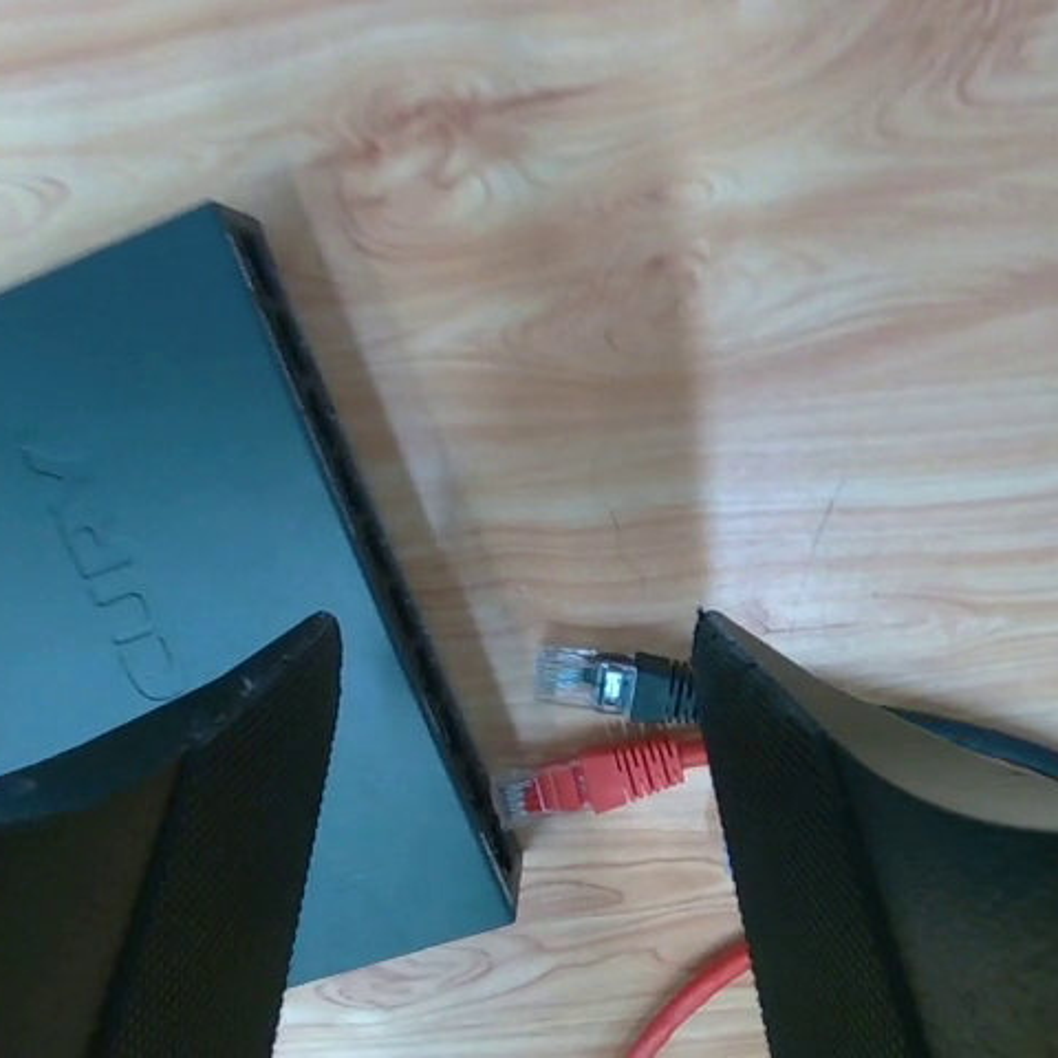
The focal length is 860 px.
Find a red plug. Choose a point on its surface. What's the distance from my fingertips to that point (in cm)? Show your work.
Where the fingertips would meet: pixel (517, 642), depth ≈ 14.9 cm
Red plug: pixel (609, 776), depth ≈ 19.1 cm
Forward = object depth - fingertip depth = 19.1 - 14.9 = 4.2 cm
Right of the fingertips ≈ 2.0 cm
Down from the fingertips ≈ 3.6 cm
Straight-line distance = sqrt(forward^2 + right^2 + down^2) = sqrt(4.2^2 + 2.0^2 + 3.6^2) = 5.9 cm
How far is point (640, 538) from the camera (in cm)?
18.9
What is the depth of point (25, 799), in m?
0.07
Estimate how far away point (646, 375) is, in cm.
18.2
